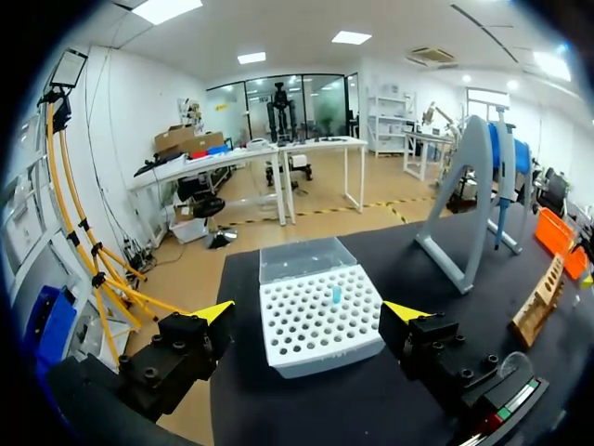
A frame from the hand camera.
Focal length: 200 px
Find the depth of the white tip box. About 7.0 inches
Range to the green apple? No green apple visible
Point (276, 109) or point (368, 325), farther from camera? Point (276, 109)
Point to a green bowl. Not visible
